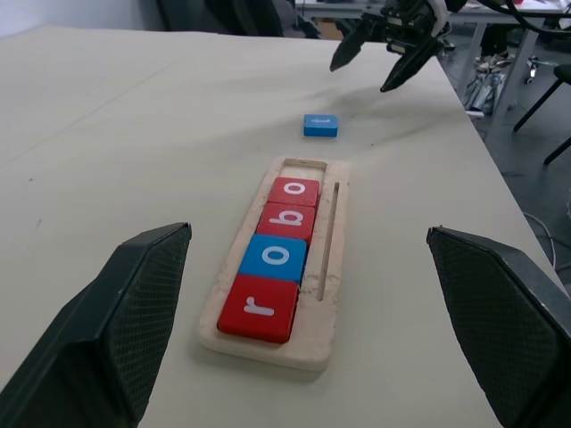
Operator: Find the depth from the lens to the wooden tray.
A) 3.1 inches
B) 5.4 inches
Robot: B) 5.4 inches
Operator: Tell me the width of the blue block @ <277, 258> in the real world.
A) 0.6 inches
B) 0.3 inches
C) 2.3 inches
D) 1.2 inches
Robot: D) 1.2 inches
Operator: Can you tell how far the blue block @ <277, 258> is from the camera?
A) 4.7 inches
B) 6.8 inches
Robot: B) 6.8 inches
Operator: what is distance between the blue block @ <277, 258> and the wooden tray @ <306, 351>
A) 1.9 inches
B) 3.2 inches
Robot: A) 1.9 inches
